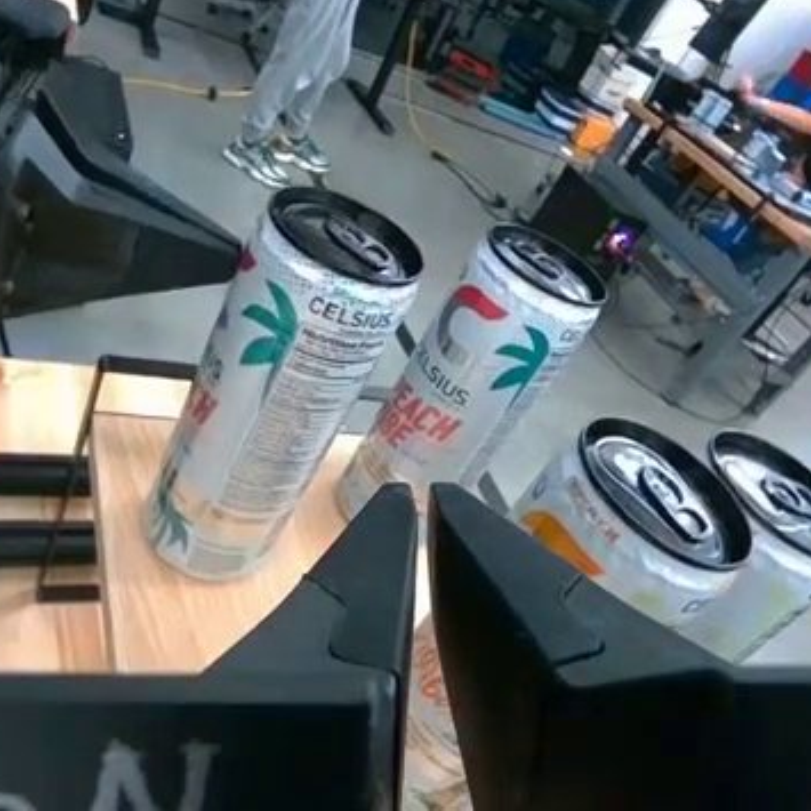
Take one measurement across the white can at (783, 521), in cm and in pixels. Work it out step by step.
True span: about 6.0 cm
Opposite edges: (769, 638), (791, 458)
Span in pixels = sqrt((791 - 769)^2 + (638 - 458)^2) = 181 px
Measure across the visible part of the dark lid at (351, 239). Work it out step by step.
True span: about 5.3 cm
Opposite edges: (271, 199), (418, 273)
Span in pixels = sqrt((418 - 271)^2 + (273 - 199)^2) = 165 px
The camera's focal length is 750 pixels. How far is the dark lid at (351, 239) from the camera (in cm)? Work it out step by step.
Depth = focal length * true span / span in pixels = 750 * 5.3 / 165 = 24.1 cm
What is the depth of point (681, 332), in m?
3.47
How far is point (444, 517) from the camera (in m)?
0.09
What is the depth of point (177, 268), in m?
0.23
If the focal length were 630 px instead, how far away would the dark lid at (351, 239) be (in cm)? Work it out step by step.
Depth = focal length * true span / span in pixels = 630 * 5.3 / 165 = 20.2 cm
